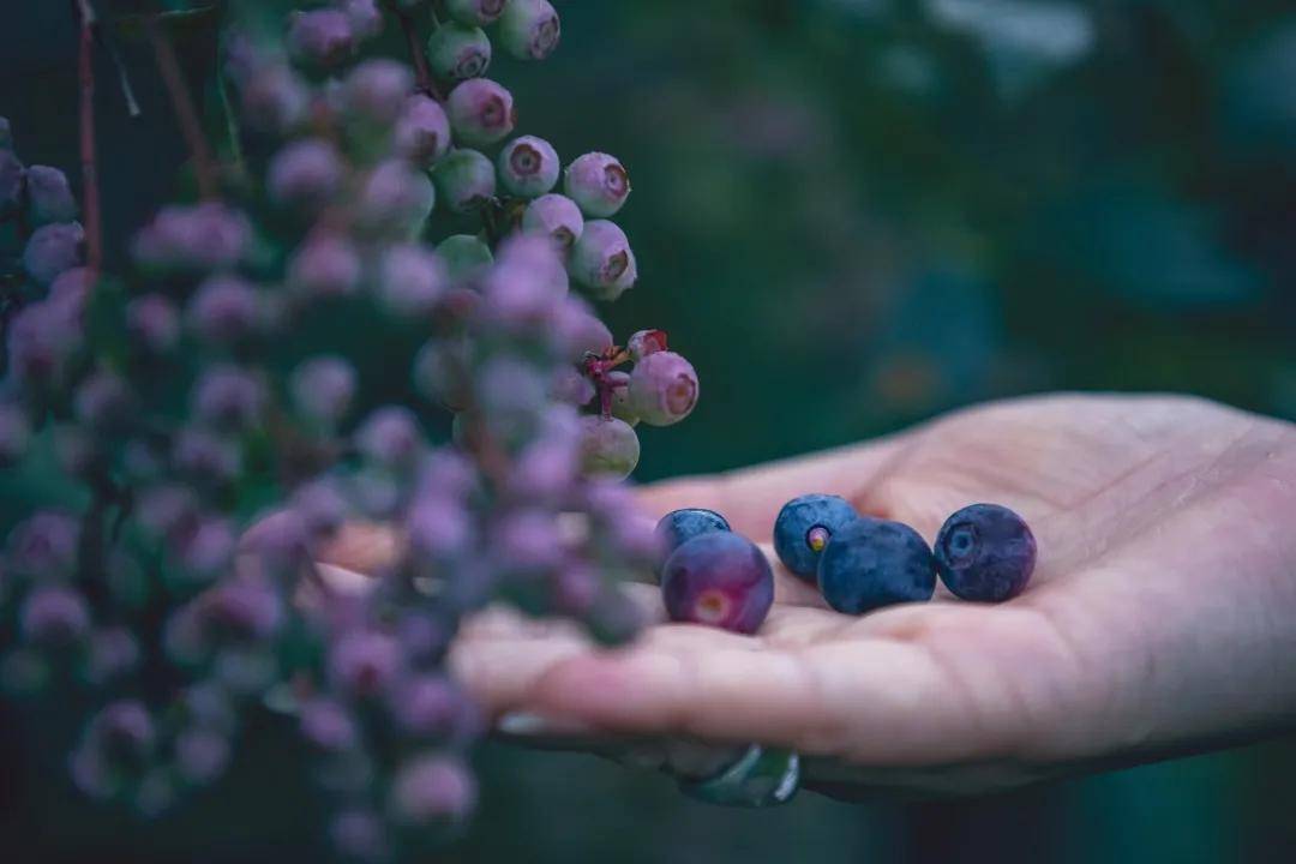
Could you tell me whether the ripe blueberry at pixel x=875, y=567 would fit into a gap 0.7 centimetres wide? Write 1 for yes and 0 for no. 0
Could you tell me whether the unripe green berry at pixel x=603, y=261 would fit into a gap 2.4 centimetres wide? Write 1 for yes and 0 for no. 1
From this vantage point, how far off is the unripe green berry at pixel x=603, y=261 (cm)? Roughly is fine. The depth is 24 centimetres.
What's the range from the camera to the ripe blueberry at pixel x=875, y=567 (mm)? 274 millimetres, roughly.
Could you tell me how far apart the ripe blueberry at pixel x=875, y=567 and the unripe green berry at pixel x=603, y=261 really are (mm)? My estimate is 67 millimetres.
